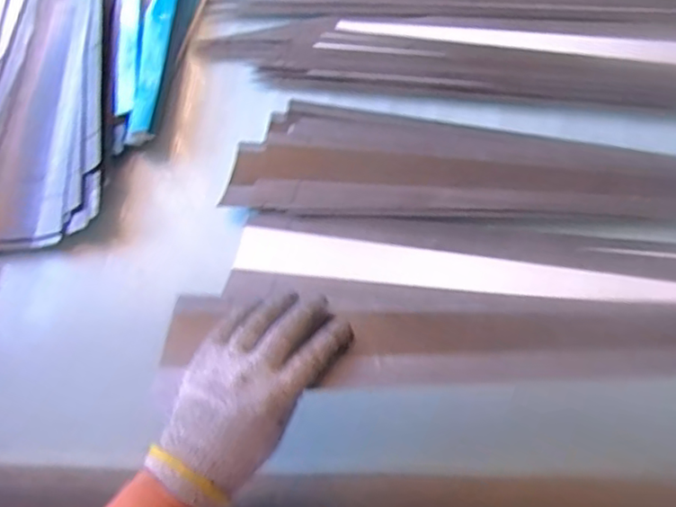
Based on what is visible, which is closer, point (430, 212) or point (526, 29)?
point (430, 212)

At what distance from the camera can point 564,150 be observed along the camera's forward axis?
2.132 feet

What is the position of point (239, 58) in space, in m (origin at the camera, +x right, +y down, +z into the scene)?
(-0.130, -0.260, 0.785)

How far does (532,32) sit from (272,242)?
44.6 centimetres

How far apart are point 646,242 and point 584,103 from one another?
0.656 feet

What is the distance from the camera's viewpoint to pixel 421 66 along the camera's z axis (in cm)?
74.5

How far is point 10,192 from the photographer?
697 mm

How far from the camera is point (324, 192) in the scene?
658 millimetres

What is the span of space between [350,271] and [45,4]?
2.136 feet

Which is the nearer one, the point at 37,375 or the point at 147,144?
the point at 37,375

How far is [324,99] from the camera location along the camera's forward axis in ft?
2.46

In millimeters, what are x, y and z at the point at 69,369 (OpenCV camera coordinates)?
(-276, 119, 649)

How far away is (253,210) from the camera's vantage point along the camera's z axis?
0.66 m

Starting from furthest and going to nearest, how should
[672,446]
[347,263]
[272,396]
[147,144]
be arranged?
[147,144], [347,263], [672,446], [272,396]

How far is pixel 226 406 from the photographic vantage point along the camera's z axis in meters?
0.42

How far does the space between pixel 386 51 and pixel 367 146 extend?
0.17 m

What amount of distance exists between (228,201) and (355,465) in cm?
31.5

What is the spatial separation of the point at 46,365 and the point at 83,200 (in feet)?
0.60

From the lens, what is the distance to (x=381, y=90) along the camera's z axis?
0.75m

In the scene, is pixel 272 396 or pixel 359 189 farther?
pixel 359 189

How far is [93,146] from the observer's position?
726mm

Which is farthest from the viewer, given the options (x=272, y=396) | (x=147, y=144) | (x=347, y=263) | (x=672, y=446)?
(x=147, y=144)

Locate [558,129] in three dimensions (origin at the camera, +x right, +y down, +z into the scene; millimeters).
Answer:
(261, -146, 669)
